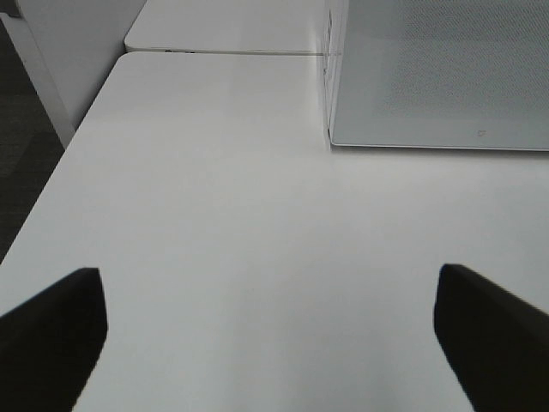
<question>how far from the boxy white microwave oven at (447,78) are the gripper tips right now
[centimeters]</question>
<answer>37.8cm</answer>
